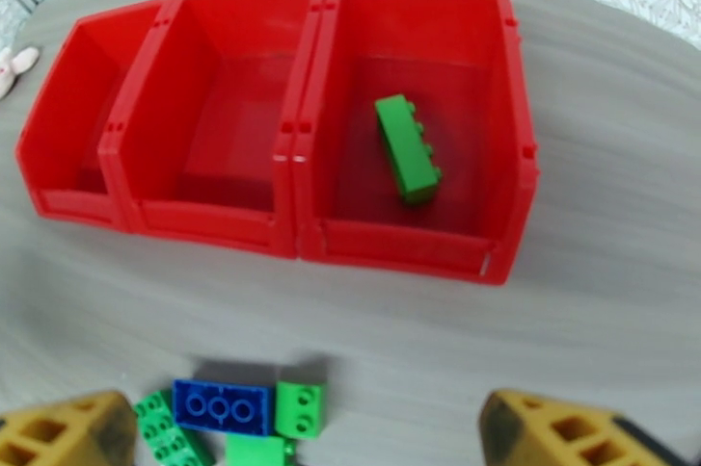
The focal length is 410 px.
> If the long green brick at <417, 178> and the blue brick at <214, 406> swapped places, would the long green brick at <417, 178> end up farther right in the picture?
no
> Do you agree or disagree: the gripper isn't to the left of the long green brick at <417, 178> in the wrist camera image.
disagree
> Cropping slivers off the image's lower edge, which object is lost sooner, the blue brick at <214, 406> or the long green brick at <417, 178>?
the blue brick
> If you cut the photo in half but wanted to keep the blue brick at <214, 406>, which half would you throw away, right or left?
right
